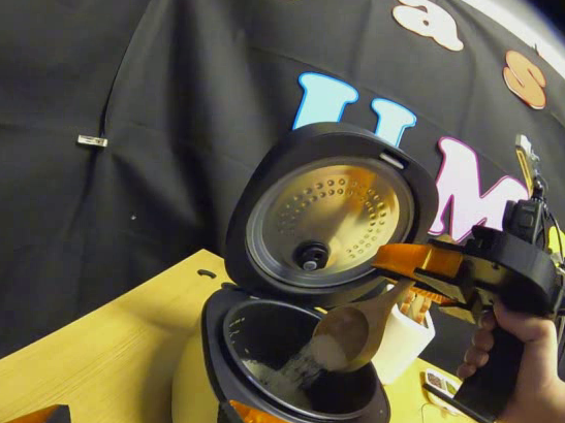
The rice cooker near (208, 397) lies at roughly 24 cm from the camera.
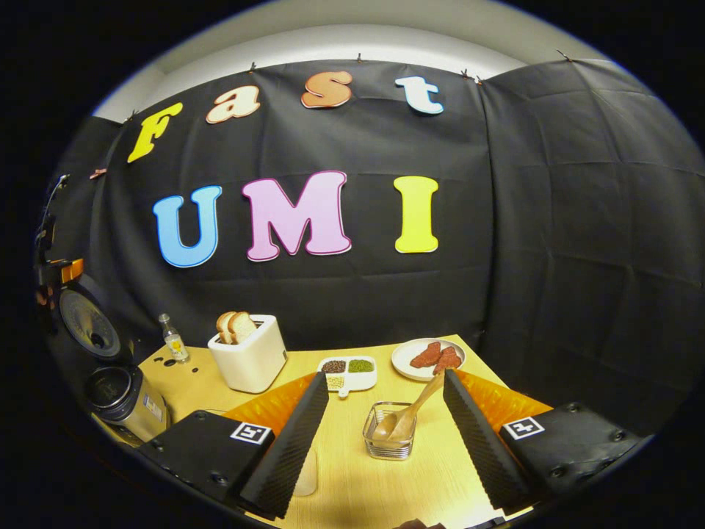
The white toaster near (250, 360) lies at roughly 47 cm from the camera.
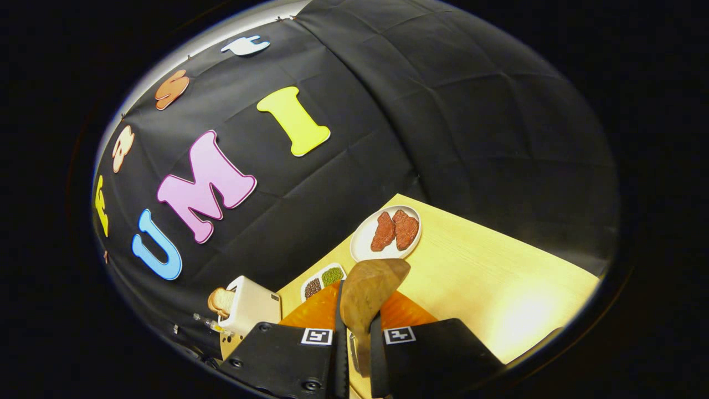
The plate near (363, 247) lies at roughly 45 cm from the camera.
